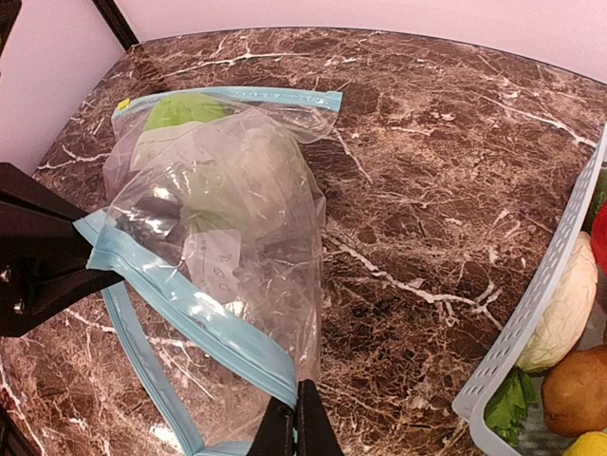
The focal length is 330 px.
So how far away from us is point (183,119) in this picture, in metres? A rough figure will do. 0.23 m
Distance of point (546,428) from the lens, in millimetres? 165 mm
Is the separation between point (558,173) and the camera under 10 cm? no
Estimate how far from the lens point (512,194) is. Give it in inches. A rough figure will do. 10 in
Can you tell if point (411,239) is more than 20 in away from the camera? no
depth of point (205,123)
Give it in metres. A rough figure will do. 0.23 m
